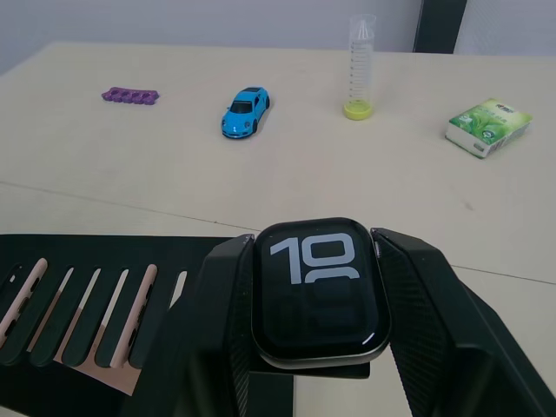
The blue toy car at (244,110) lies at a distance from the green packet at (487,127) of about 282 mm.
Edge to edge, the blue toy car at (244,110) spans 42 mm.
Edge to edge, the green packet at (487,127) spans 77 mm.
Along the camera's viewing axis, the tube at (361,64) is 399 mm out.
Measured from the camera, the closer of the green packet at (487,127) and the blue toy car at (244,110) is the green packet.
